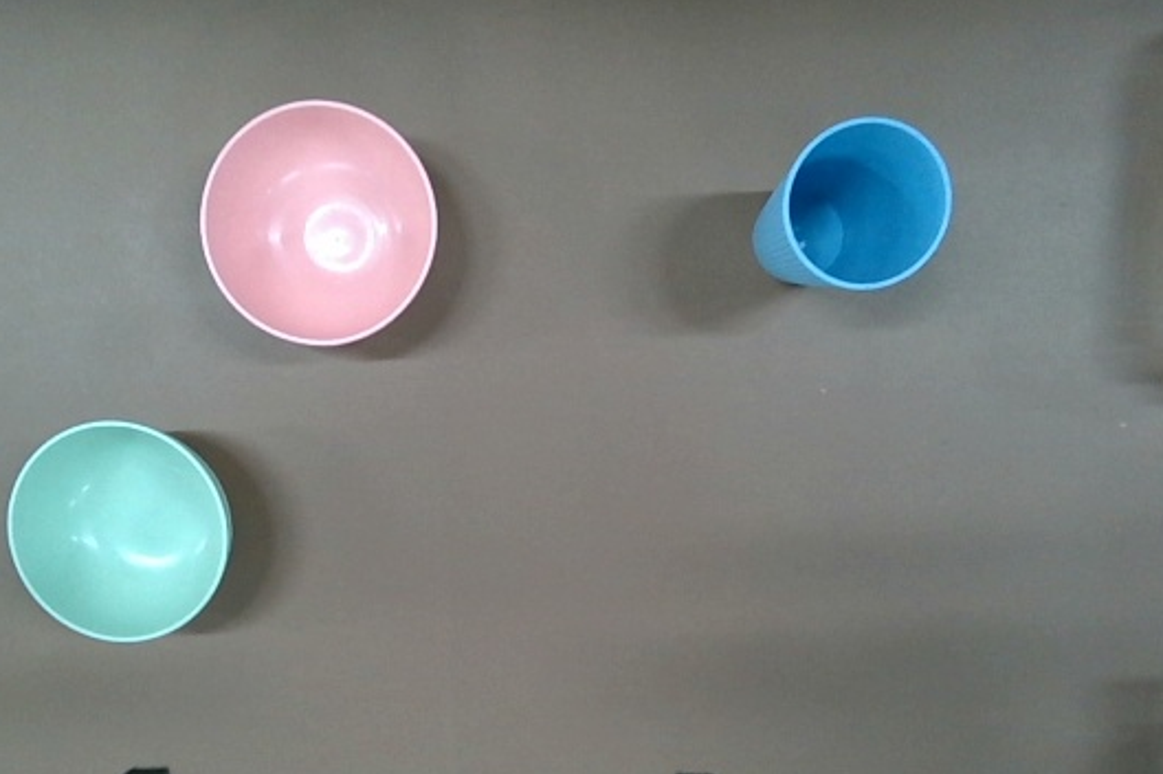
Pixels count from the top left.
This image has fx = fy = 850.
The span of the bowl at (317,220) from edge to edge is 13.6 centimetres.
Measured from the camera, the bowl at (317,220) is 52.2 centimetres away.
